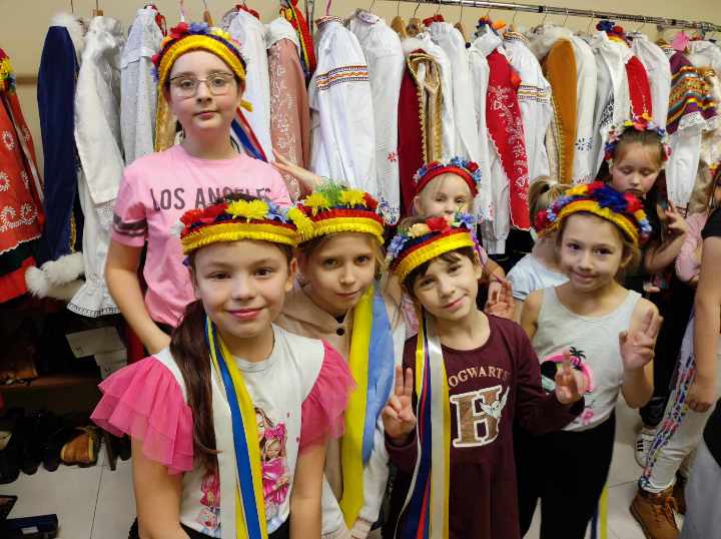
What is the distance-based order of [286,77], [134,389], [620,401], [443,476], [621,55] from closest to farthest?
[134,389], [443,476], [286,77], [621,55], [620,401]

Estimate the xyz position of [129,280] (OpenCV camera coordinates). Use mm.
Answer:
(-602, 27, 1274)

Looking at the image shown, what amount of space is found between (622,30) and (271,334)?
2366 mm

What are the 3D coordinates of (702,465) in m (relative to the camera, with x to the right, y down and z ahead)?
(0.75, 0.43, 1.07)

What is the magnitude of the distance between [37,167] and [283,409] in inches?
67.8

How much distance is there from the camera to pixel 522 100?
2.15 metres

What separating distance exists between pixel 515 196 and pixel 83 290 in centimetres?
175

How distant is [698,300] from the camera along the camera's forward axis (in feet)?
4.69

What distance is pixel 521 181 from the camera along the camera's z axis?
211 centimetres

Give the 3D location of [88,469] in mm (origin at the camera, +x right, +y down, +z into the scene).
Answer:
(-1245, 915, 2238)

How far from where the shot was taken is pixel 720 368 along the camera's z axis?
182 centimetres

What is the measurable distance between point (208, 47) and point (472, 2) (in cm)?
148

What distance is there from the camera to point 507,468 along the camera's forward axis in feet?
4.16

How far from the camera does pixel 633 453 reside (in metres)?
2.31

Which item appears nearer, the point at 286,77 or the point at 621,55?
the point at 286,77

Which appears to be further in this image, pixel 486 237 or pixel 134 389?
pixel 486 237

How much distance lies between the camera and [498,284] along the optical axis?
159 centimetres

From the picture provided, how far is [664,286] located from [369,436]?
5.62 ft

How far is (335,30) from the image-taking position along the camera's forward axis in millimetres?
1896

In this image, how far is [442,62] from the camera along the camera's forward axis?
77.0 inches

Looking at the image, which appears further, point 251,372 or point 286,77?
point 286,77

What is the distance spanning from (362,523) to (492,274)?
938mm

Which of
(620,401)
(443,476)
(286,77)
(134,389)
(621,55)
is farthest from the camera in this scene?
(620,401)
